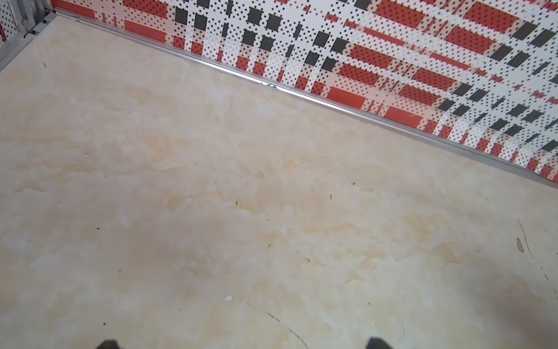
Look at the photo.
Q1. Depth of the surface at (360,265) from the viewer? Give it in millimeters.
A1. Around 354 millimeters.

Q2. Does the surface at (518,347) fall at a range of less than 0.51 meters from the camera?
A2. Yes.

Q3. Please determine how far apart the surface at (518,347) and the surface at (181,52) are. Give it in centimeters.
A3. Around 58.0 centimeters.

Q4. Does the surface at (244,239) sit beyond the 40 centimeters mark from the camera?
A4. No.

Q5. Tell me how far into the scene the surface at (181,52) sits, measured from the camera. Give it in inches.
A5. Around 18.8 inches.

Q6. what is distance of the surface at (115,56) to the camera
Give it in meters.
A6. Around 0.404 meters.

